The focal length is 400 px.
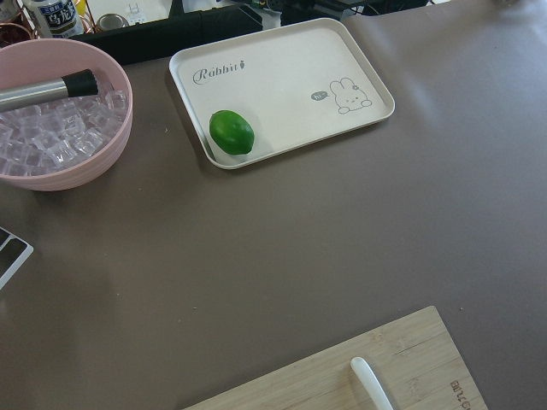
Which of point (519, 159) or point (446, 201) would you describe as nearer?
point (446, 201)

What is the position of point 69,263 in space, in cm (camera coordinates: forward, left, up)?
(47.2, 24.3, -6.7)

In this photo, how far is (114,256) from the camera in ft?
1.581

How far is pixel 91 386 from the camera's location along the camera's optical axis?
42.1 centimetres

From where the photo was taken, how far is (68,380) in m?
0.421

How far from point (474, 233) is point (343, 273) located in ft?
0.663

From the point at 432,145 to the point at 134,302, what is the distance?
0.478 m

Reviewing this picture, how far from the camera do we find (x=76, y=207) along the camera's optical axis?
0.503 m

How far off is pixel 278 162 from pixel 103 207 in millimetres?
239

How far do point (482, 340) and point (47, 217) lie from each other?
55.9 cm

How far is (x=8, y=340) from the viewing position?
1.411 feet

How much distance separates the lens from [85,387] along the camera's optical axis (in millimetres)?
420

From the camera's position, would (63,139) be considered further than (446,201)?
No

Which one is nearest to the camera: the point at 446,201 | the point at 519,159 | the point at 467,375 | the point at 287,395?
the point at 287,395

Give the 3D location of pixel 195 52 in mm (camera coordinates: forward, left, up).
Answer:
(628, 124, 245)

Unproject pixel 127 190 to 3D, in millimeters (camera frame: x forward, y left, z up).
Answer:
(520, 191, 22)

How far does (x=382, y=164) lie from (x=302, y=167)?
0.396ft

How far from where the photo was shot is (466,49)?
708mm

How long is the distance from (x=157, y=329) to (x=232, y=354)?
0.090 m

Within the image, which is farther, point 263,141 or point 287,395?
point 263,141

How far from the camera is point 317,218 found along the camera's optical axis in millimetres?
535

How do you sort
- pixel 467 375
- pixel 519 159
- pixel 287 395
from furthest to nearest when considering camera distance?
pixel 519 159 > pixel 467 375 > pixel 287 395

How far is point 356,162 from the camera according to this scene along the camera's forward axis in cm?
58.0
